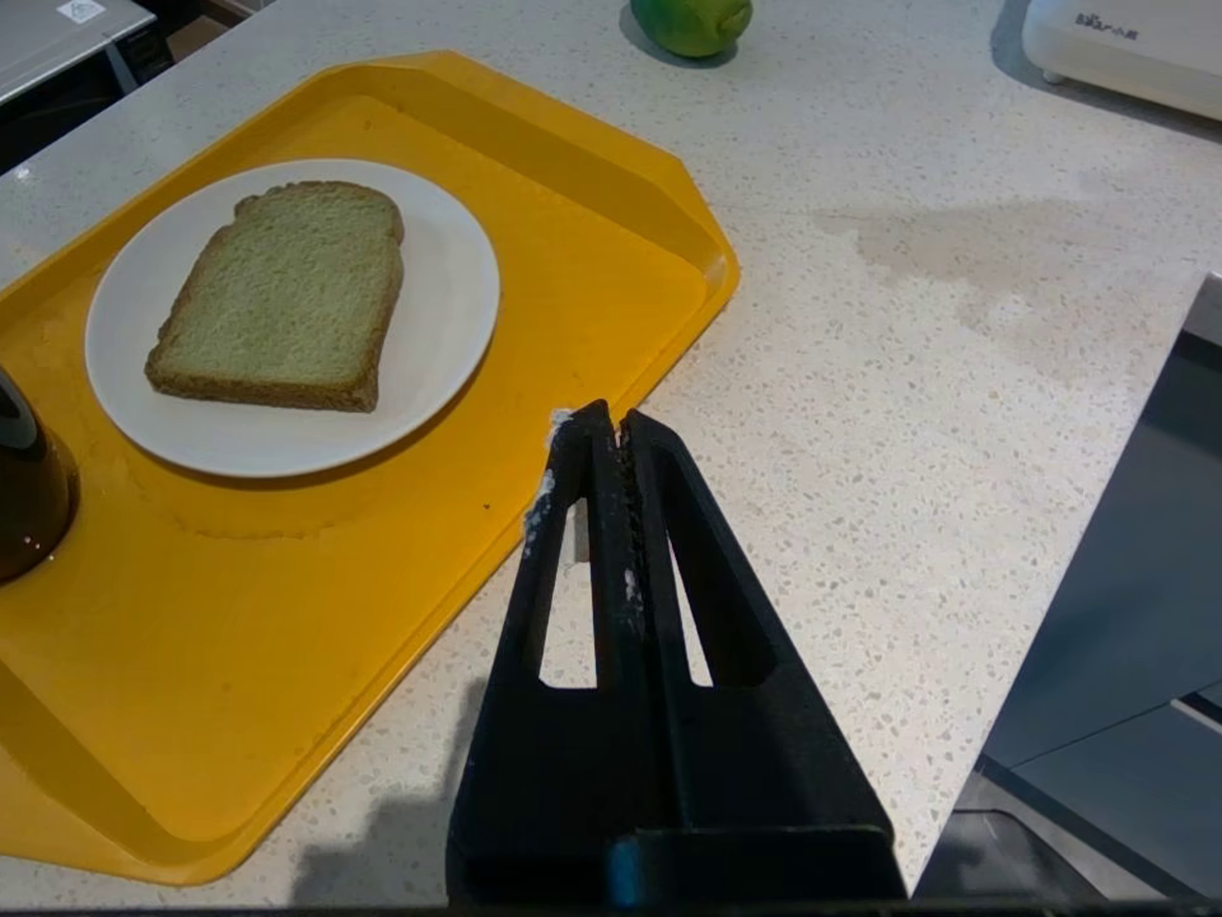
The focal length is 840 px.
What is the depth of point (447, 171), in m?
0.487
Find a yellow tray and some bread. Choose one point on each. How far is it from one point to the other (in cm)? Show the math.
Yellow tray: at (116, 702), depth ≈ 32.7 cm
Bread: at (280, 313), depth ≈ 39.2 cm
Offset across the image ≈ 17.1 cm
Depth offset = 39.2 - 32.7 = 6.5 cm
Total distance = sqrt(offset across the image^2 + depth offset^2) = sqrt(17.1^2 + 6.5^2) = 18.3 cm
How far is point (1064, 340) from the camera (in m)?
0.418
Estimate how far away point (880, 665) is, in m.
0.332
